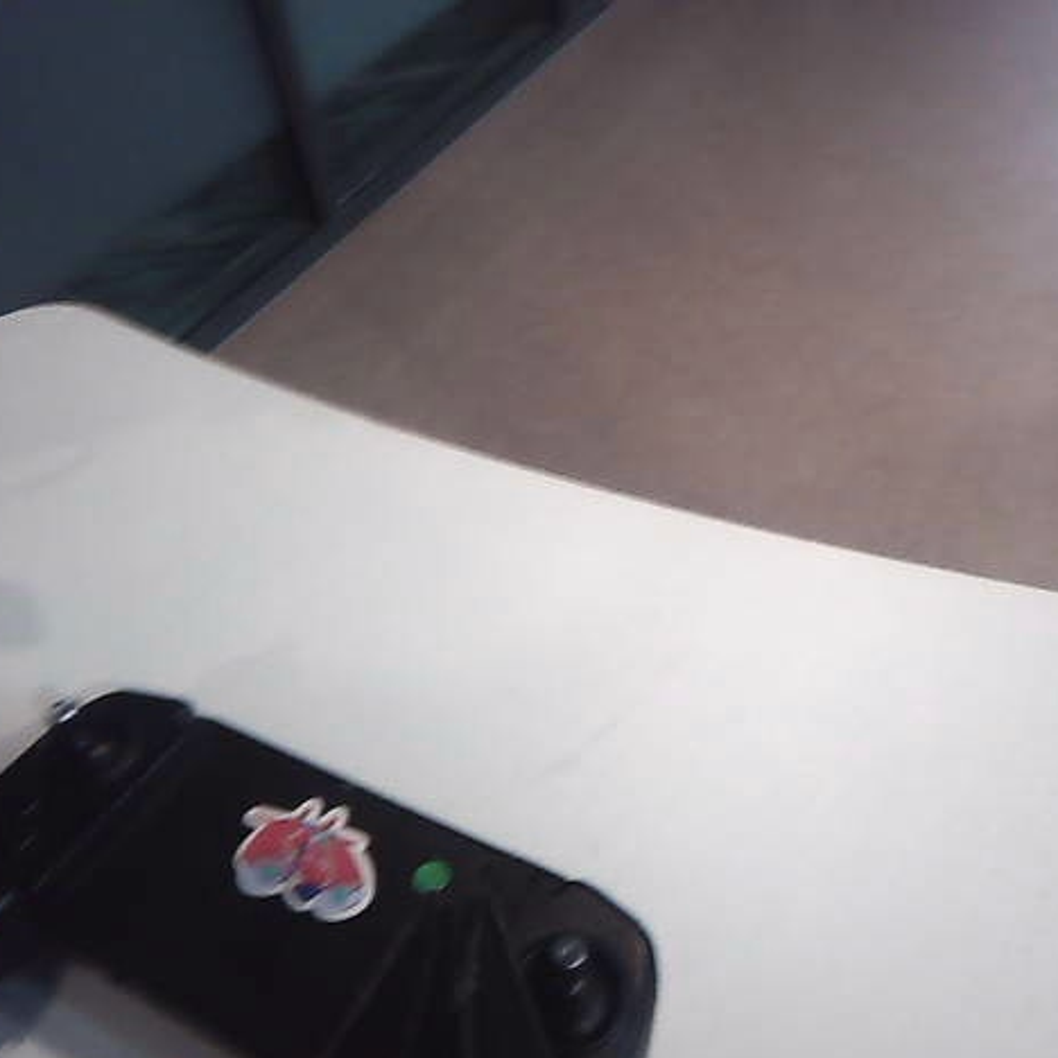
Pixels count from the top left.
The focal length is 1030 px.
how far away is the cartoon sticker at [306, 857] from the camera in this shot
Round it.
0.31 m.
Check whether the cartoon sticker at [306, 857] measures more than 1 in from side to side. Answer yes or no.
Yes.
